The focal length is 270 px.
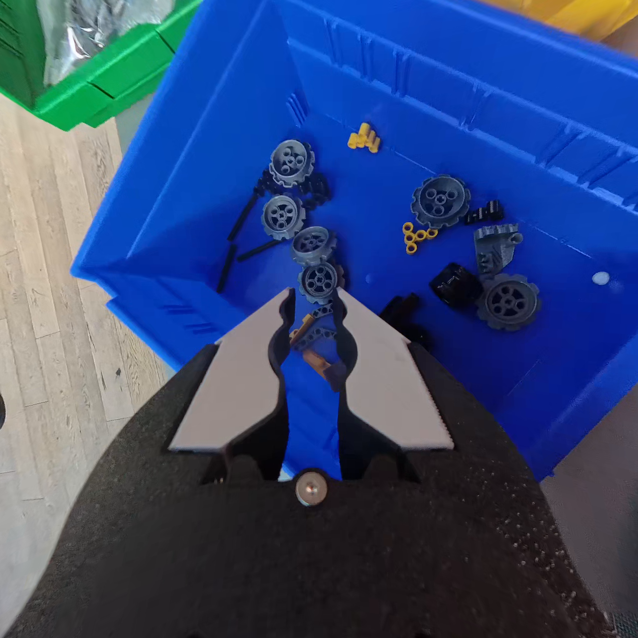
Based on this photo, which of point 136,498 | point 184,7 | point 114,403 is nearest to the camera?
point 136,498

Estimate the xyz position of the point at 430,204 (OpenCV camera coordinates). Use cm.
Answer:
(8.2, -8.5, 19.8)

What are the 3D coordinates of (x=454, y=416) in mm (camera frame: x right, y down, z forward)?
(36, 26, 71)

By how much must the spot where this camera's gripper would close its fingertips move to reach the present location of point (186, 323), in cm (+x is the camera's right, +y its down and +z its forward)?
(-9.0, 1.7, 3.0)

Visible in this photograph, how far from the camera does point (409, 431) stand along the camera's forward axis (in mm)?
67

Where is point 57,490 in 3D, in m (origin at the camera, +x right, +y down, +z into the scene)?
(-1.230, 0.807, 1.258)

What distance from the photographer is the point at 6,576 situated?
1362 millimetres

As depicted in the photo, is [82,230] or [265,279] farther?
[82,230]

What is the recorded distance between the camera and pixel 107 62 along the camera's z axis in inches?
8.73

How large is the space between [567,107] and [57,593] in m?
0.215

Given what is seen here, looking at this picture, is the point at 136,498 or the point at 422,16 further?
the point at 422,16

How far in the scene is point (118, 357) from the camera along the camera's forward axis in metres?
1.155

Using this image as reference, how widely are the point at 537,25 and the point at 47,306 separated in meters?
1.788

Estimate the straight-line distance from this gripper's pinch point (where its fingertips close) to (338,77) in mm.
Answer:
153

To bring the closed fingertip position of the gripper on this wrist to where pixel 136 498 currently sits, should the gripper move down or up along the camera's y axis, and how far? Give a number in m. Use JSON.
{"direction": "down", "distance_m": 0.050}

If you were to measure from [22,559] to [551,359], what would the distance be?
2.309 metres

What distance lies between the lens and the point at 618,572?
0.181 meters

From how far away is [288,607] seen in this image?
0.127 feet

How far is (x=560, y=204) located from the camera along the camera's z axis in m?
0.160

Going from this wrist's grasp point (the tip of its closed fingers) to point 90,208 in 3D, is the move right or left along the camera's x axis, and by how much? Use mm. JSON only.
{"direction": "left", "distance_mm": 1007}

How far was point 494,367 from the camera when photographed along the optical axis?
0.640ft

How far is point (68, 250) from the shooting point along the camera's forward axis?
47.96 inches

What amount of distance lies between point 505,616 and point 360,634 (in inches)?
0.83

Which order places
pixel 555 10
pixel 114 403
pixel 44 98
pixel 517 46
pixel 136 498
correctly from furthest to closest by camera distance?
pixel 114 403 → pixel 44 98 → pixel 555 10 → pixel 517 46 → pixel 136 498

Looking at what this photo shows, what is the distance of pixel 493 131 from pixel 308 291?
0.493 ft

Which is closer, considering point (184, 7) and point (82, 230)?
point (184, 7)

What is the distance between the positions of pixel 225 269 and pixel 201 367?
0.177 metres
